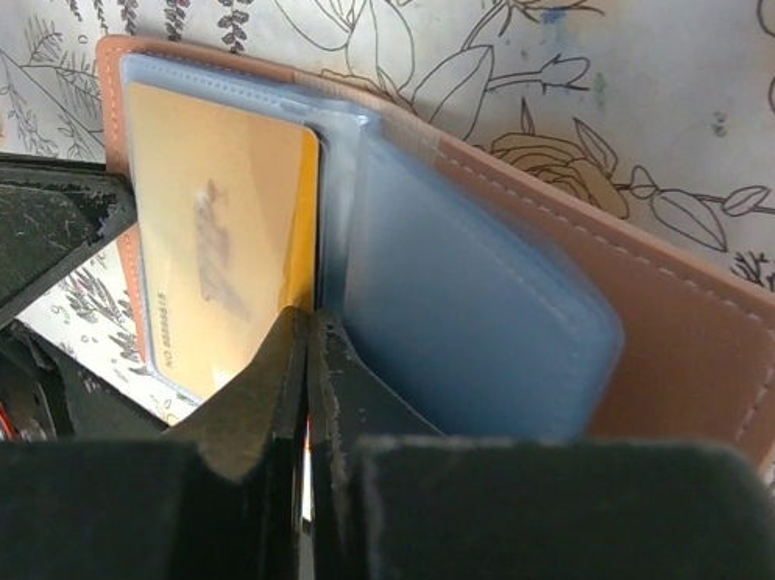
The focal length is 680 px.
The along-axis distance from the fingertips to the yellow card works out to two centimetres.
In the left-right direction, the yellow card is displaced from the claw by two centimetres left.
